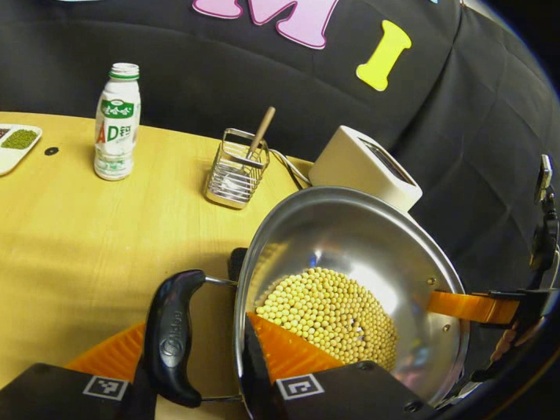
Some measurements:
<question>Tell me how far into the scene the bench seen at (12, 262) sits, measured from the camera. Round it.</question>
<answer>16 centimetres.</answer>
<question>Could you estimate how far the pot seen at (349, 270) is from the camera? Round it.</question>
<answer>It's roughly 28 centimetres from the lens.</answer>
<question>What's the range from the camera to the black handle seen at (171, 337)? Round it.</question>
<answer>The camera is 9 centimetres from the black handle seen at (171, 337).</answer>
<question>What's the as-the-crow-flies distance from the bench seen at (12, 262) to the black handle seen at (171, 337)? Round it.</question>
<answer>My estimate is 26 centimetres.</answer>
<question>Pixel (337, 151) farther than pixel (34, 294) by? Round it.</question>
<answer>Pixel (337, 151) is 37 centimetres farther back.</answer>
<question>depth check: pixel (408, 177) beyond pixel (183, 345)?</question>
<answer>yep</answer>
